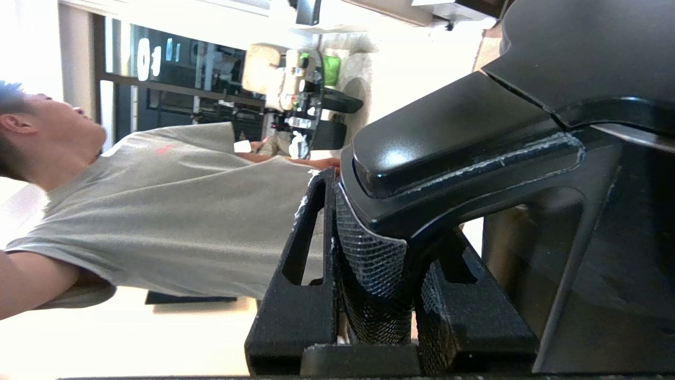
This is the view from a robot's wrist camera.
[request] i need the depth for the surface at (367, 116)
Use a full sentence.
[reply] The image puts the surface at (367, 116) at a depth of 2.61 m.
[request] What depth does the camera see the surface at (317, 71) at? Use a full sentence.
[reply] Along the camera's viewing axis, the surface at (317, 71) is 2.62 m out.
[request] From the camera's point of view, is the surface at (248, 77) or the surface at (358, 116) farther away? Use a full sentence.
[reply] Checking the surface at (358, 116) against the surface at (248, 77), the farther from the camera turns out to be the surface at (248, 77).
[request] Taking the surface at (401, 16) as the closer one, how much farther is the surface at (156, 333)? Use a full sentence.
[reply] From the camera, the surface at (156, 333) is more distant than the surface at (401, 16) by 0.77 m.
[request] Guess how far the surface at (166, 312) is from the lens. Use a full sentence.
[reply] From the lens, the surface at (166, 312) is about 2.59 m away.
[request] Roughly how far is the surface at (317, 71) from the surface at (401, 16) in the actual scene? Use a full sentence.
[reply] The surface at (401, 16) lies at a distance from the surface at (317, 71) of about 1.10 m.
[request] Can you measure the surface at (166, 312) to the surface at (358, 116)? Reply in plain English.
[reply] Straight-line distance, the surface at (166, 312) to the surface at (358, 116): 2.12 m.
